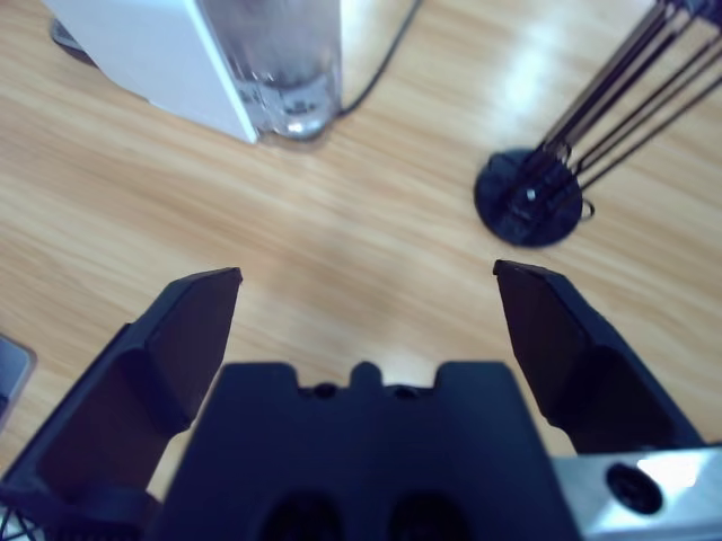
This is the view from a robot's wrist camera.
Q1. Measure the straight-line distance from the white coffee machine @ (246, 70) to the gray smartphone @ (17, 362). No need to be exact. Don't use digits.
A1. Thirty-two centimetres.

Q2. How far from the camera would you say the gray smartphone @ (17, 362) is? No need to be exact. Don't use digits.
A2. Twenty-nine centimetres.

